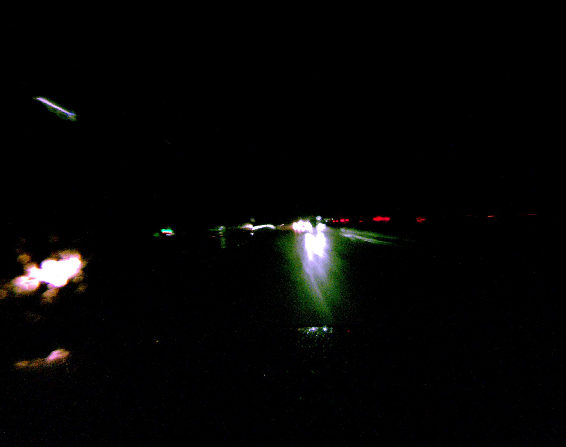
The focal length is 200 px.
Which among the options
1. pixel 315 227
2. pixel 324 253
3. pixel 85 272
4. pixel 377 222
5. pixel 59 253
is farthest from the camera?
pixel 315 227

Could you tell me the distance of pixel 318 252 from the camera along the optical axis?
35.8ft

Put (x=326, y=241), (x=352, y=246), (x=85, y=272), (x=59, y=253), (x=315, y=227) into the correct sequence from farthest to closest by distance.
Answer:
(x=315, y=227) → (x=326, y=241) → (x=352, y=246) → (x=85, y=272) → (x=59, y=253)

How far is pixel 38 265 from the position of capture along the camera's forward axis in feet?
9.70

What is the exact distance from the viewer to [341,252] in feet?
35.2

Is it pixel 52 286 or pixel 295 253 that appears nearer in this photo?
pixel 52 286

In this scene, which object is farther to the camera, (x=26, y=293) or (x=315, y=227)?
(x=315, y=227)

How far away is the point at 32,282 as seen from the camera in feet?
9.71

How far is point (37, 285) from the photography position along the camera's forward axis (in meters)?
2.96

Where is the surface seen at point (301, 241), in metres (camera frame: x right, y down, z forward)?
(1.47, 1.38, 16.85)

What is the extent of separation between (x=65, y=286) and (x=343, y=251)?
33.8 feet

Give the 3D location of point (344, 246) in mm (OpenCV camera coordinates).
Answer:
(4019, 1366, 13218)

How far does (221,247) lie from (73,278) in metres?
6.79

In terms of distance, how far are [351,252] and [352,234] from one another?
36.3 ft

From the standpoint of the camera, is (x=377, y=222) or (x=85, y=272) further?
(x=377, y=222)

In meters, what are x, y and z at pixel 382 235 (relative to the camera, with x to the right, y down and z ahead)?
(7.09, 0.70, 14.29)

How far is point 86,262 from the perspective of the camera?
10.6 feet

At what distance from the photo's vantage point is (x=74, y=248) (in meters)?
3.07

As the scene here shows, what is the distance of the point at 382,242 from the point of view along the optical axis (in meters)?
14.0

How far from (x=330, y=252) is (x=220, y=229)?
5825 millimetres

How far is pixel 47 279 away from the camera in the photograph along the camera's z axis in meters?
2.98

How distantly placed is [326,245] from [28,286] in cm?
1291

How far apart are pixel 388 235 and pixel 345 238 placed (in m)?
5.25
